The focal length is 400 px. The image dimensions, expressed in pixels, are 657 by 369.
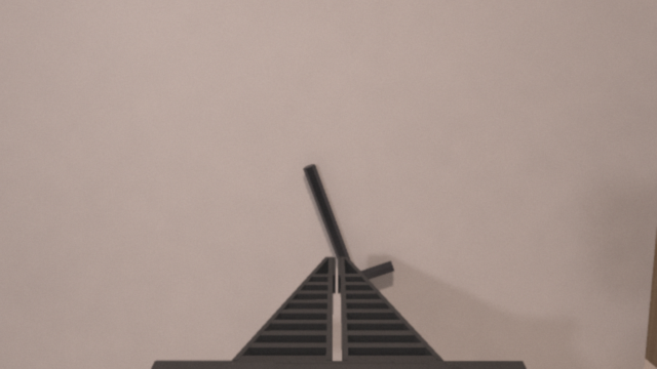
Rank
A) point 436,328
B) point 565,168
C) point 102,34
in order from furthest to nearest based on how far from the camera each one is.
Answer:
1. point 436,328
2. point 565,168
3. point 102,34

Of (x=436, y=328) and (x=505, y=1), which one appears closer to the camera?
(x=505, y=1)

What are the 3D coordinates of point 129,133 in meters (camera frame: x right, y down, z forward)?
(-0.109, -0.028, 0.218)

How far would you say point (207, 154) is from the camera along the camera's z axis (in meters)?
0.22

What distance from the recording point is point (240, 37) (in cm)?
20.7

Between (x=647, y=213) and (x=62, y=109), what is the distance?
34.5 cm

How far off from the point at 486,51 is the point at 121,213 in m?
0.22

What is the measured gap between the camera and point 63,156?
22.0cm

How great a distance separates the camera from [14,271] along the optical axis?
0.24 metres

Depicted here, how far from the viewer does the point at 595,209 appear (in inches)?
9.50

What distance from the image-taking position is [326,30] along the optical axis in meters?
0.21

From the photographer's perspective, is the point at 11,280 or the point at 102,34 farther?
the point at 11,280

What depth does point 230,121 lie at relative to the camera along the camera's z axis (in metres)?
0.22

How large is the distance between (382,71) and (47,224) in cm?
21.0

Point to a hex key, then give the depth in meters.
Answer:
(333, 223), 0.230 meters

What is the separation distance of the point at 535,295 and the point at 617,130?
0.365 feet

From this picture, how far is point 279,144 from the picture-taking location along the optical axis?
22.3 centimetres

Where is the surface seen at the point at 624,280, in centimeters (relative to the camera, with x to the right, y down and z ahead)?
(19.1, 6.2, 25.5)
